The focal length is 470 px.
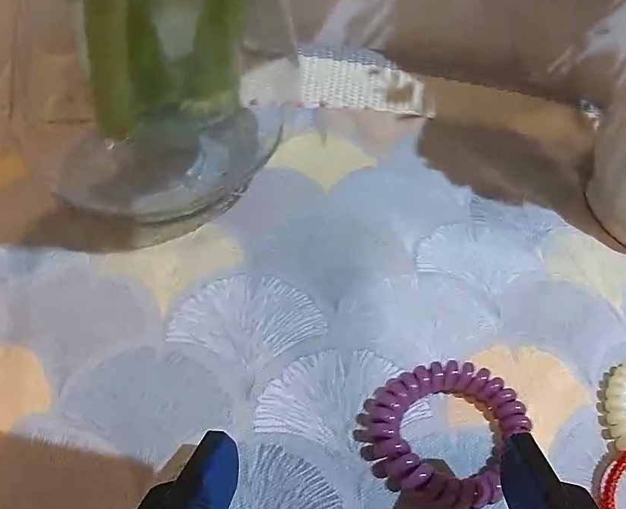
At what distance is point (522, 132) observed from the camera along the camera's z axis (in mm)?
265

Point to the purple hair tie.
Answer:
(444,436)

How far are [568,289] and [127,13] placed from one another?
212 millimetres

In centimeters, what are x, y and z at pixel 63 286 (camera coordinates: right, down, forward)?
(-10.2, 1.0, 17.0)

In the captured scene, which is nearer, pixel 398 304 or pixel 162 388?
pixel 162 388

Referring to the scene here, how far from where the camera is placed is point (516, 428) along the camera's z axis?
0.446ft

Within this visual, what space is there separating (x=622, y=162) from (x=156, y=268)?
8.83 inches

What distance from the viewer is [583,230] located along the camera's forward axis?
0.724 ft

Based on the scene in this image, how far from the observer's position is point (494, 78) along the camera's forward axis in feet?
0.910

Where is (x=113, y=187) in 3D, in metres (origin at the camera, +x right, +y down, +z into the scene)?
(-0.083, -0.029, 0.181)

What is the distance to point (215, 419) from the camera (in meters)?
0.138

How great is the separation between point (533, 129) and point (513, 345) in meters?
0.166

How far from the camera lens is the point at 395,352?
160 millimetres

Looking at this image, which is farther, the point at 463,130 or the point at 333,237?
the point at 463,130

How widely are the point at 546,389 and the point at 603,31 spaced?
0.892 feet

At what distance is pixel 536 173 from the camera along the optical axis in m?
0.248

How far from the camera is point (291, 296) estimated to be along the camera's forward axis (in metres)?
0.174

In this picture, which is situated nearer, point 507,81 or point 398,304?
point 398,304
